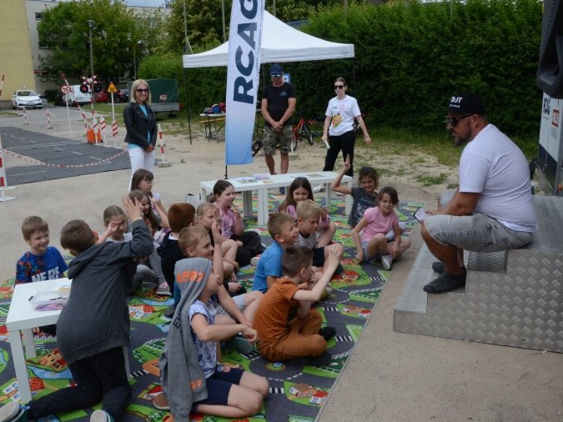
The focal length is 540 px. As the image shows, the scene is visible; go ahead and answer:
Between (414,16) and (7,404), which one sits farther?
(414,16)

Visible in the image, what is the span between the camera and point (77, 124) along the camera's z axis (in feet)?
79.9

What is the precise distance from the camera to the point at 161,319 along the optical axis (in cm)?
453

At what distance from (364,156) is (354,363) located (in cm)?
925

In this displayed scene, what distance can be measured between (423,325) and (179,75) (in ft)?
79.4

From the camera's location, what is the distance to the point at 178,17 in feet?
118

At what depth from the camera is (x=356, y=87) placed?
16.0m

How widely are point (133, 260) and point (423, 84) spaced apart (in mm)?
12597

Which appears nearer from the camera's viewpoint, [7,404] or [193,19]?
[7,404]

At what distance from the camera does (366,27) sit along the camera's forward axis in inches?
603

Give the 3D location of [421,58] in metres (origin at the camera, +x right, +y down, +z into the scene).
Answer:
(3.73, -4.05, 14.38)

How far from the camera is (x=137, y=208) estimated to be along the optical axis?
141 inches

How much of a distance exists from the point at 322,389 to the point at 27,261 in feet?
8.21

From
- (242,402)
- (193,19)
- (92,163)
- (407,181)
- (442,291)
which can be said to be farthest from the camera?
(193,19)

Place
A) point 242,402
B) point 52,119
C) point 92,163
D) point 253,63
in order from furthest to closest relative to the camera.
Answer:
point 52,119 → point 92,163 → point 253,63 → point 242,402

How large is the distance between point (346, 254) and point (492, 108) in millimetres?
9040

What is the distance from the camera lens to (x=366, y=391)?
3401 millimetres

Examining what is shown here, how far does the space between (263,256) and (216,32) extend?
32295 mm

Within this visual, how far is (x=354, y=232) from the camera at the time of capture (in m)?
5.64

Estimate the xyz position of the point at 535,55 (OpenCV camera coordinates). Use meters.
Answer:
(5.84, -3.57, 12.40)

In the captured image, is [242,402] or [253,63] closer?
[242,402]

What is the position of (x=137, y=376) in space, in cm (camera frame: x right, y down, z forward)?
(-98, 112, 366)

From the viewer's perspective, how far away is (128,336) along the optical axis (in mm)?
3290
